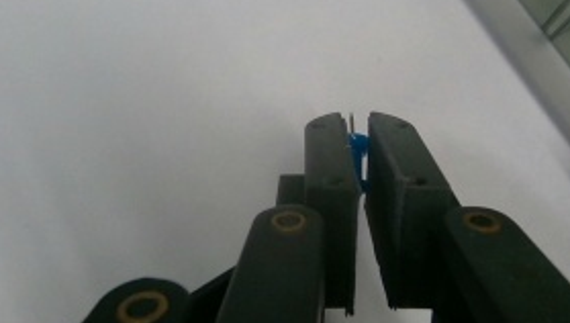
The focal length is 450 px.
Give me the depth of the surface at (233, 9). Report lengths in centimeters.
I'd say 14.9 cm.

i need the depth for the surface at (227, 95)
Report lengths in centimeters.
That's 14.4 cm.

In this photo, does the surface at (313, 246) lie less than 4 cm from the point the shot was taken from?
No.

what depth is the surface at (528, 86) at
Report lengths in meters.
Close to 0.131 m.

